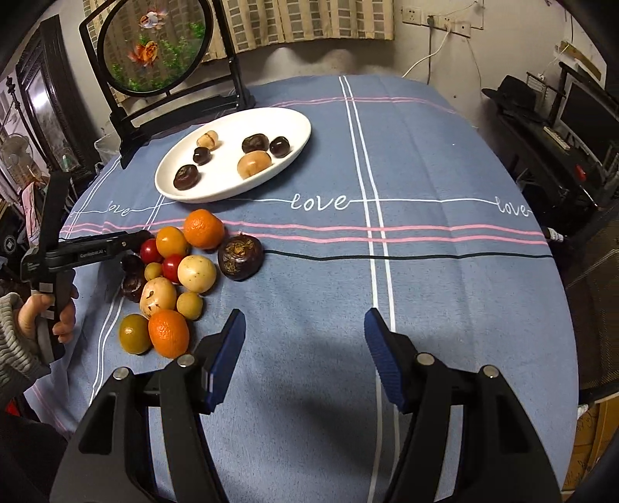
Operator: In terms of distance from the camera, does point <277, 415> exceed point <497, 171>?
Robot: No.
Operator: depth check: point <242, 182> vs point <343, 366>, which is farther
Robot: Point <242, 182>.
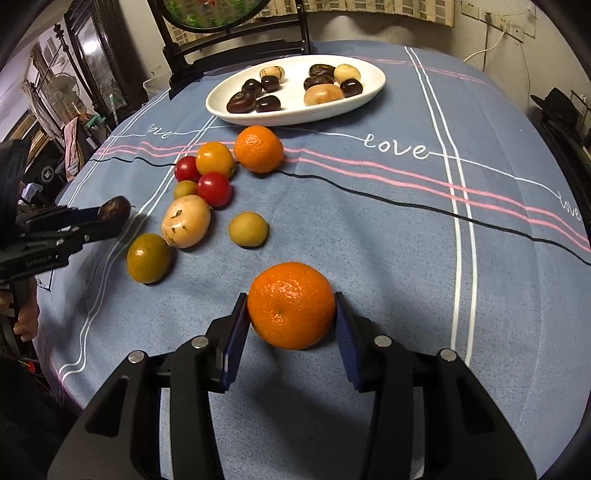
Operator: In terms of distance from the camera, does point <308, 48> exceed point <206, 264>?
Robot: Yes.
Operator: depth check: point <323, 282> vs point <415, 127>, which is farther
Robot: Point <415, 127>.
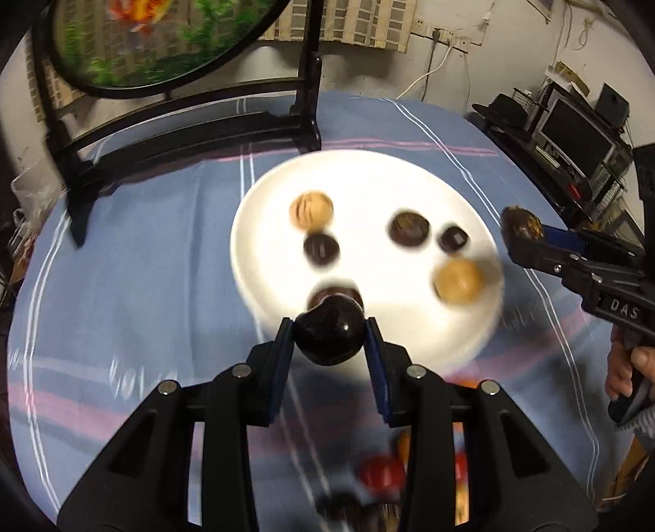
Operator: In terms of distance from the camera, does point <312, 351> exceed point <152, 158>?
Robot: No.
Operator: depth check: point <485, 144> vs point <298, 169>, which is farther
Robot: Point <485, 144>.
